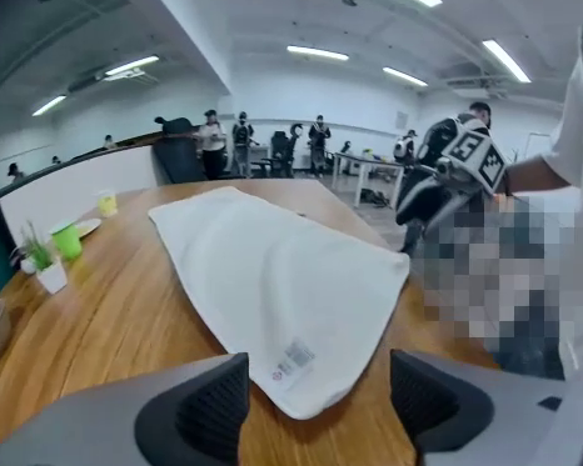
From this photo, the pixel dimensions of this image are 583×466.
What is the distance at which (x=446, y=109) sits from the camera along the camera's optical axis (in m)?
3.733

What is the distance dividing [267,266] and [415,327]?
232mm

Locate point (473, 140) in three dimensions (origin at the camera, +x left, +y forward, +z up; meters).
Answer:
(-0.267, 0.200, 0.156)

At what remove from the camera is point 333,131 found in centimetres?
511.5

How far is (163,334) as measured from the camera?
7.21 inches

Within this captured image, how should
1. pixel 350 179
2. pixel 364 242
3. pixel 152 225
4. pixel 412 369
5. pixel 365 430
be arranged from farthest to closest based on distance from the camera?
pixel 350 179
pixel 152 225
pixel 364 242
pixel 365 430
pixel 412 369

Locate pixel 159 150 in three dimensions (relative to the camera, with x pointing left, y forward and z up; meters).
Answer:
(0.936, 1.205, 0.601)

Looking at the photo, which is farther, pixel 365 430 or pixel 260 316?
pixel 260 316

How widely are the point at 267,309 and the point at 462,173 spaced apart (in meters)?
0.349

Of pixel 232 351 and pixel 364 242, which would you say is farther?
pixel 364 242

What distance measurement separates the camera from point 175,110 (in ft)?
13.168

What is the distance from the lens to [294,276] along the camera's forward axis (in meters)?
0.274

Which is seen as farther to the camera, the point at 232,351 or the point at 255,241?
the point at 255,241

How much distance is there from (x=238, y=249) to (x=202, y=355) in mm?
199

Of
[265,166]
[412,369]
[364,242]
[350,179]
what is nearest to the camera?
[412,369]

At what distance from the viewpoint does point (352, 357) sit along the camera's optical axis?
159mm

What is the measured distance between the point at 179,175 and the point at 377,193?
303.3cm

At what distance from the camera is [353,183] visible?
432.0cm

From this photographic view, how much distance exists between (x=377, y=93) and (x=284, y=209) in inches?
245.42

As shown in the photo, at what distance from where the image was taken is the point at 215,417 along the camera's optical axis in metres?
0.048

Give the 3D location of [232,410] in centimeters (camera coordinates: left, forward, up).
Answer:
(2.8, 5.7, -7.2)

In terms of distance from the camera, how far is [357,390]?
129 millimetres

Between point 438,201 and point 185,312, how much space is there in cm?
42.8
